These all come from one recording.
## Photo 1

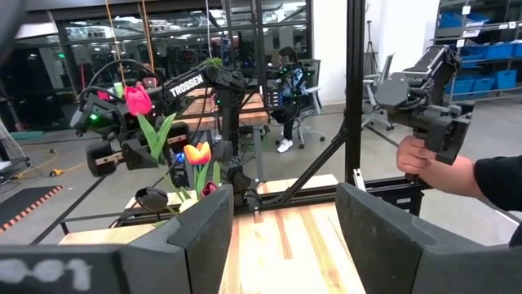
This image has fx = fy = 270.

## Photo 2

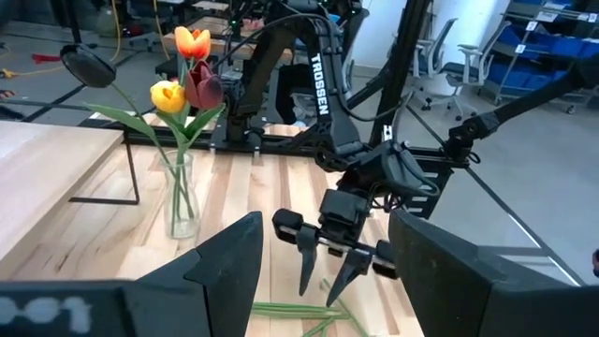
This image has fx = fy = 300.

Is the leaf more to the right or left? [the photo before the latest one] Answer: left
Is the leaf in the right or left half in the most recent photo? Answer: left
